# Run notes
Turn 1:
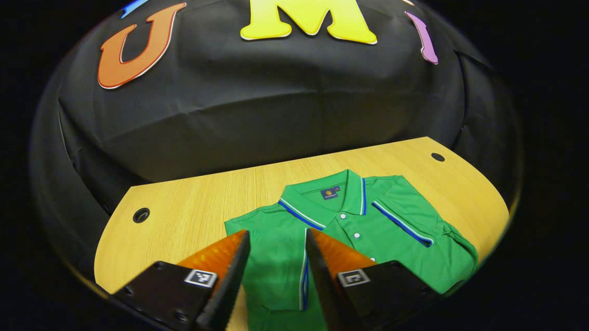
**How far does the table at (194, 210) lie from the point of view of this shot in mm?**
261 mm

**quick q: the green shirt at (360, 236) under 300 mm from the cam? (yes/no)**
yes

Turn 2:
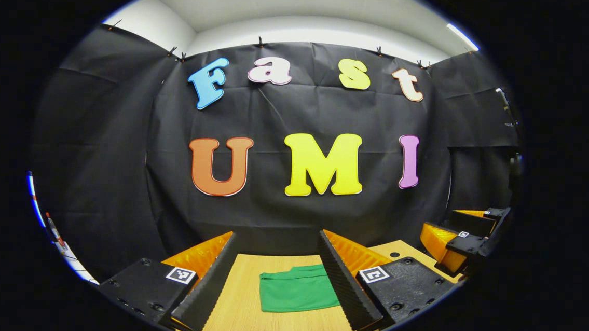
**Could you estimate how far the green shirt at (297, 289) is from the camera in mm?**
404 mm

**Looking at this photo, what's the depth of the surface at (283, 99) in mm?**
720 mm

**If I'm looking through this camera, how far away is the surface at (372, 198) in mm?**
682 mm

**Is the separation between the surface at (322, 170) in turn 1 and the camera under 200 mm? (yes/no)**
no

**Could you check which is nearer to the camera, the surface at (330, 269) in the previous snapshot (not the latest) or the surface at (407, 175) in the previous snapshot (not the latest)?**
the surface at (330, 269) in the previous snapshot (not the latest)

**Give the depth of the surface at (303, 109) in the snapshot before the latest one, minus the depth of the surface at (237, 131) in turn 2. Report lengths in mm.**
-362 mm

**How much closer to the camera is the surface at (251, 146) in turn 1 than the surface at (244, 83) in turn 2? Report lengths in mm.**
352 mm

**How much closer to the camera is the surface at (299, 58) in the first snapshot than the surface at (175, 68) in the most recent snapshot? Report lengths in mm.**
400 mm

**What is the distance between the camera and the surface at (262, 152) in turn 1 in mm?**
384 mm

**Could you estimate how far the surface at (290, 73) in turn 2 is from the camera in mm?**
738 mm

